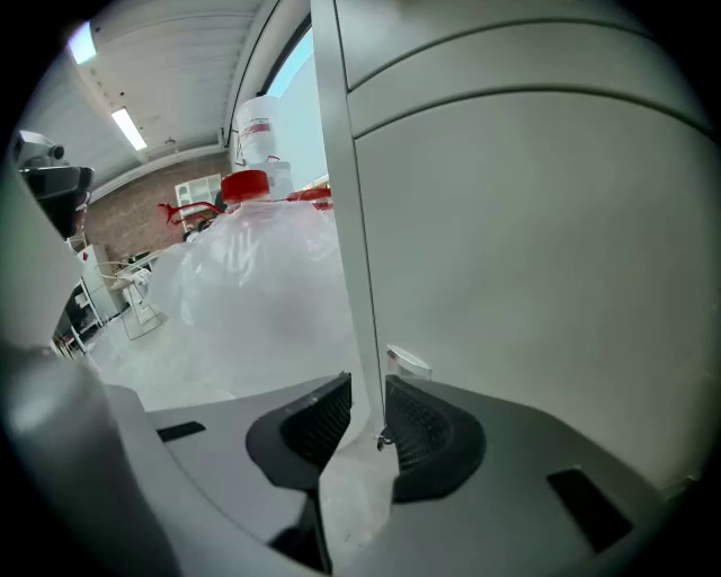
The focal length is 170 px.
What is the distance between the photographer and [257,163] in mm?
893

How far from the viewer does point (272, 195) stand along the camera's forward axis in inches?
37.34

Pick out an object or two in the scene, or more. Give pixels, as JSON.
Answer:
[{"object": "locker door", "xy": [530, 248]}]

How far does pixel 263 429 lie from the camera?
4.7 cm
